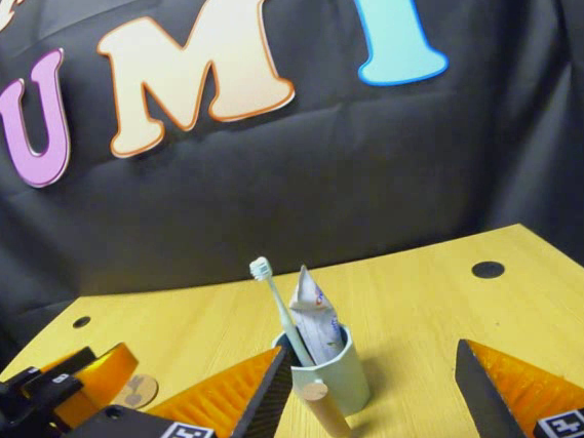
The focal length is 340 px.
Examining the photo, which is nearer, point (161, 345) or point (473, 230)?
point (161, 345)

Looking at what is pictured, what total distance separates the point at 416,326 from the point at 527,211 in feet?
1.574

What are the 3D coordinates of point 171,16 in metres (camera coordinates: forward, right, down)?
(0.495, -0.265, -0.432)

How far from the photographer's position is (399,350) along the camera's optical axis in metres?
0.330

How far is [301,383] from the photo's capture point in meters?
0.249

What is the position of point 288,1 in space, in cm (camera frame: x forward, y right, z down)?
(48.3, -3.4, -45.1)

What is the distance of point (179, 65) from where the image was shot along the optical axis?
1.734 feet

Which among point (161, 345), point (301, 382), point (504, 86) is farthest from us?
point (504, 86)

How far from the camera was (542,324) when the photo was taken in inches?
10.92

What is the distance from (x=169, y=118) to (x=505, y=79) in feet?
2.215

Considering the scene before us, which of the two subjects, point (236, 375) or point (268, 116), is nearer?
point (236, 375)

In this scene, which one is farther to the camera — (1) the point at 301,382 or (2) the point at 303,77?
(2) the point at 303,77

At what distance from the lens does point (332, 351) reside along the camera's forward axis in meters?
0.268

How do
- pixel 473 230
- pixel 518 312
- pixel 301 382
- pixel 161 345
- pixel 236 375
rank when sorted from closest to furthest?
pixel 236 375
pixel 301 382
pixel 518 312
pixel 161 345
pixel 473 230

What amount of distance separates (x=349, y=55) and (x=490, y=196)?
440 mm

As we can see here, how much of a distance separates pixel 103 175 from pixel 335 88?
49.8cm

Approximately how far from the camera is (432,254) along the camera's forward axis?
20.74 inches

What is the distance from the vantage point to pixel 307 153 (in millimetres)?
586

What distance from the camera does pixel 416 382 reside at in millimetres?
275

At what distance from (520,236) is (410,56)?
0.439 meters

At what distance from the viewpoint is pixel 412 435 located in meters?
0.213

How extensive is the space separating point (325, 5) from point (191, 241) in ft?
1.891

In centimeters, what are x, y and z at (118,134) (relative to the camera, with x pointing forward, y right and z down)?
(56.8, -35.5, -18.0)
